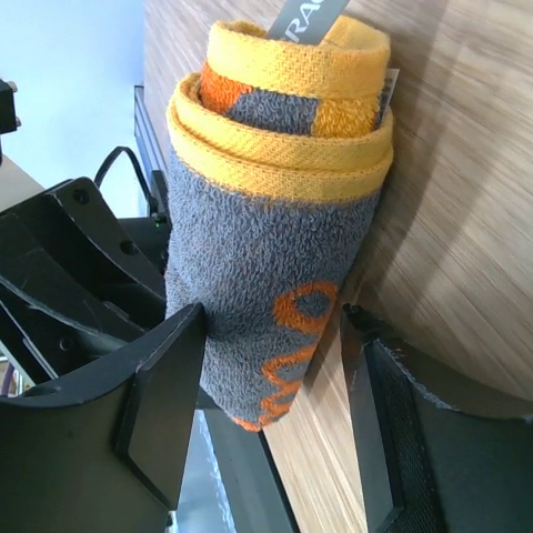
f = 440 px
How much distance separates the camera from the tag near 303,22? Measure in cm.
approx. 10.5 centimetres

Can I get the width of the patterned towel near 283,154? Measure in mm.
approx. 58 millimetres

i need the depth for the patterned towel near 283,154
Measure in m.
approx. 0.098 metres

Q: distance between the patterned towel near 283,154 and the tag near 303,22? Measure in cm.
approx. 3.5 centimetres

